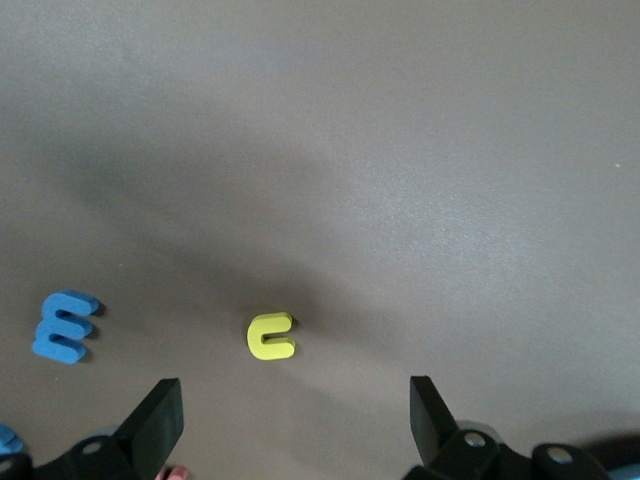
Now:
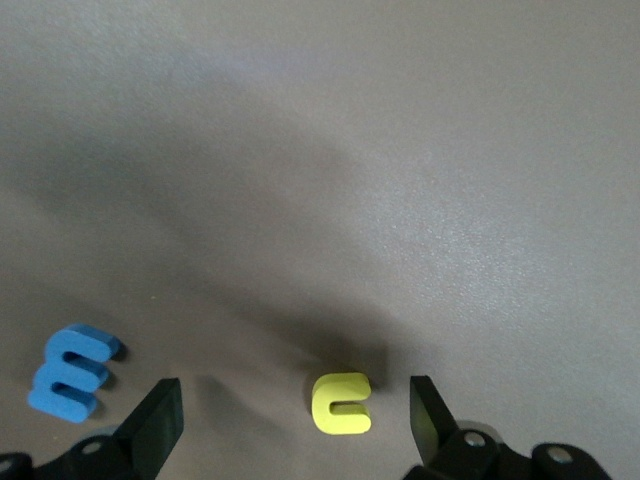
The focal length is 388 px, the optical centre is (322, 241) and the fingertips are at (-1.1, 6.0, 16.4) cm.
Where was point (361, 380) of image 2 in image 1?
[285, 317]
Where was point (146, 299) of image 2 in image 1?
[116, 267]
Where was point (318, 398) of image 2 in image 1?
[252, 332]
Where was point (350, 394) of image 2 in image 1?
[276, 328]
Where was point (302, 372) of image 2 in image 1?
[241, 314]
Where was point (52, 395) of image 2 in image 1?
[50, 344]
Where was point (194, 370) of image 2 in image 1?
[158, 319]
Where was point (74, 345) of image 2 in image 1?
[64, 304]
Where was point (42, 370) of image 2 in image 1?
[41, 325]
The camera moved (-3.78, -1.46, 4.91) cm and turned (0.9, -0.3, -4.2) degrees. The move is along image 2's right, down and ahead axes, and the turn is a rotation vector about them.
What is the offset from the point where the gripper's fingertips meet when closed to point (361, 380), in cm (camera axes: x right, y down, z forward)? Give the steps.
Same point in image 1: (285, 317)
Lens distortion: small
Corrected for the turn = (285, 317) rotated by (-0.9, 0.3, 4.2) degrees = (281, 320)
Parallax in x = 281 - 361 = -80 px
Pixels from centre = 281 - 322 = -41 px
Depth = (focal length * move right - pixels from centre * move ahead) / parallax = (388 * (-3.78) - (-41) * 4.91) / (-80) = (-1466.64 - (-201.31)) / (-80) = -1265.33 / (-80) = 15.8 cm
Right of the camera = (x - centre x) * depth / focal length = (361 - 322) * 15.8 / 388 = 1.6 cm
Down from the camera = (y - centre y) * depth / focal length = (380 - 241) * 15.8 / 388 = 5.7 cm
Offset = (right, down, depth) - fingertips = (1.6, 5.7, 15.8) - (-1.1, 6.0, 16.4) = (2.7, -0.3, -0.6) cm
Between the fingers? maybe
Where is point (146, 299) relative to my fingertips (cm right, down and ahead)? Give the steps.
Same point in image 1: (116, 267)
Lens distortion: small
Corrected for the turn = (116, 267) rotated by (-0.9, 0.3, 4.2) degrees = (117, 258)
Parallax in y = 258 - 299 = -41 px
Pixels from centre = 258 - 241 = 17 px
Depth = (focal length * move down - pixels from centre * move ahead) / parallax = (388 * (-1.46) - 17 * 4.91) / (-41) = (-566.48 - 83.47) / (-41) = -649.95 / (-41) = 15.9 cm
Right of the camera = (x - centre x) * depth / focal length = (146 - 322) * 15.9 / 388 = -7.2 cm
Down from the camera = (y - centre y) * depth / focal length = (299 - 241) * 15.9 / 388 = 2.4 cm
Offset = (right, down, depth) - fingertips = (-7.2, 2.4, 15.9) - (-1.1, 6.0, 16.4) = (-6.1, -3.6, -0.5) cm
Between the fingers? no
